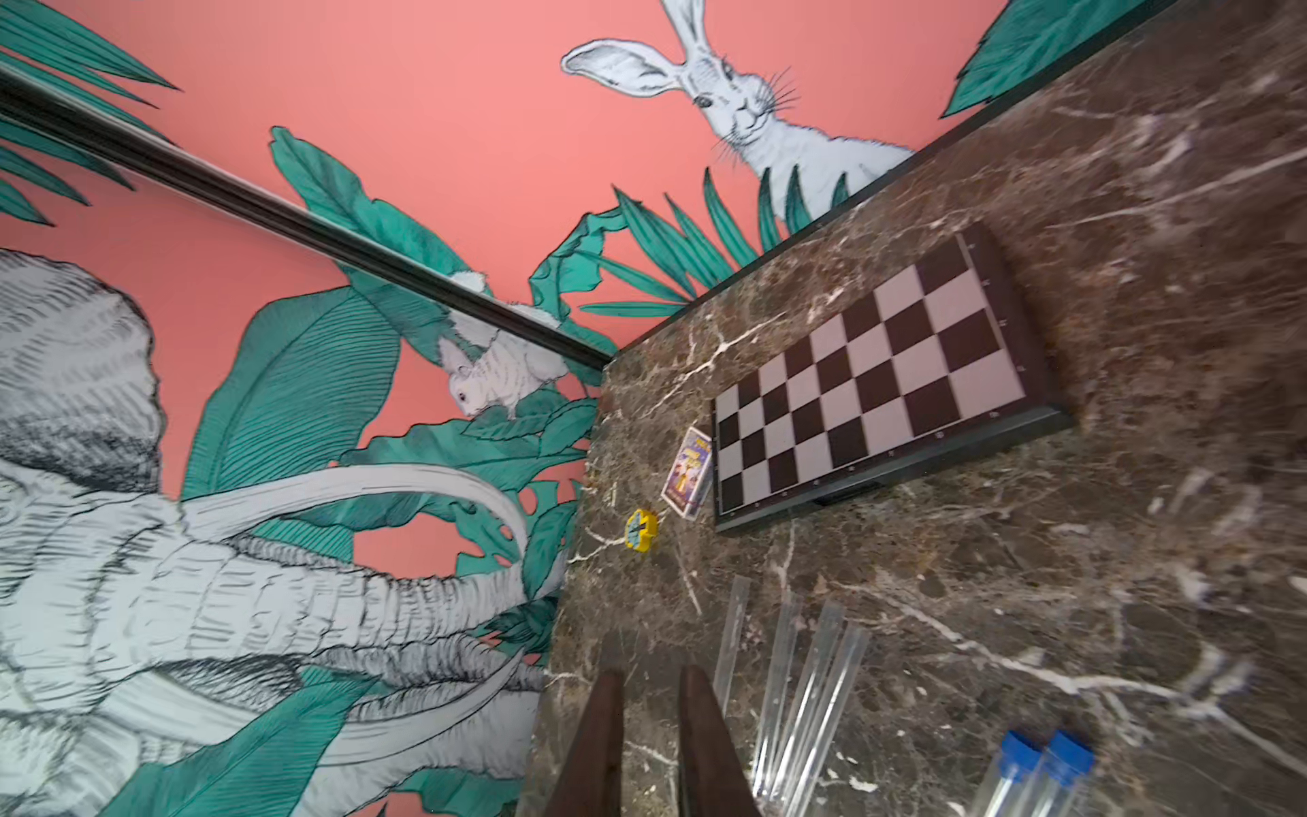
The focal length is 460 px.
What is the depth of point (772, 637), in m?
0.39
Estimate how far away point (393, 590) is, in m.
0.68
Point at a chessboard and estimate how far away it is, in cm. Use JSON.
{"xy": [914, 384], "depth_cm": 32.1}
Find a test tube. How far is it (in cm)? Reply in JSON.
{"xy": [787, 622], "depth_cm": 37.8}
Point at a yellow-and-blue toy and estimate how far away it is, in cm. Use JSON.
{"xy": [642, 525], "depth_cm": 59.2}
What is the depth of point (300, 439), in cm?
65.4
